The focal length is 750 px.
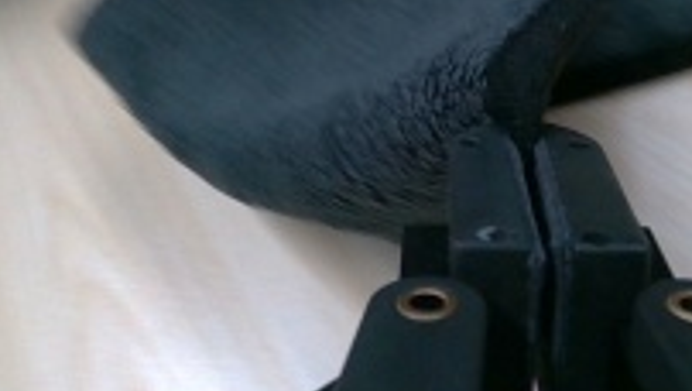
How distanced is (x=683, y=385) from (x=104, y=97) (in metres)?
0.254

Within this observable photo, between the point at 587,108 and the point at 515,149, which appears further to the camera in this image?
the point at 587,108

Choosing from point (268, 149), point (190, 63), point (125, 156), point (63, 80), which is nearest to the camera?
point (268, 149)

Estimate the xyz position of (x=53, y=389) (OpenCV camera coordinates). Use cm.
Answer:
(-7.7, 5.1, 21.6)

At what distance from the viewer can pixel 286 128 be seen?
0.586 feet

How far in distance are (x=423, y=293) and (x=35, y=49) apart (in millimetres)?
280

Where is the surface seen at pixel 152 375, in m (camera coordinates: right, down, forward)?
(-0.050, 0.047, 0.209)

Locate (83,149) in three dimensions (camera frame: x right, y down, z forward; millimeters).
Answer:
(-89, -17, 270)

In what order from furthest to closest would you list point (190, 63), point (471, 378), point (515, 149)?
1. point (190, 63)
2. point (515, 149)
3. point (471, 378)

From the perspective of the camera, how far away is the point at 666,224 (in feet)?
0.597

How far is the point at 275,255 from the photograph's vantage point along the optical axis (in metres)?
0.218

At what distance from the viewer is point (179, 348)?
0.211 metres

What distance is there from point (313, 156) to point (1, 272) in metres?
0.127

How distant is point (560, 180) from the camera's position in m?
0.089

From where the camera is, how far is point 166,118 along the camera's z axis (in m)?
0.201

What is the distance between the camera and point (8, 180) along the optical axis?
10.73 inches

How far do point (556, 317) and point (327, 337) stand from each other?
12.4cm

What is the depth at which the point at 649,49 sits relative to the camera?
20.9 cm

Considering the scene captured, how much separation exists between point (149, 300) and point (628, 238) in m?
0.171

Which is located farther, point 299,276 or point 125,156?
point 125,156

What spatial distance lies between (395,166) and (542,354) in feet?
0.279

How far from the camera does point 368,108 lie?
0.166 metres

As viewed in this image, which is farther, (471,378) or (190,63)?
(190,63)
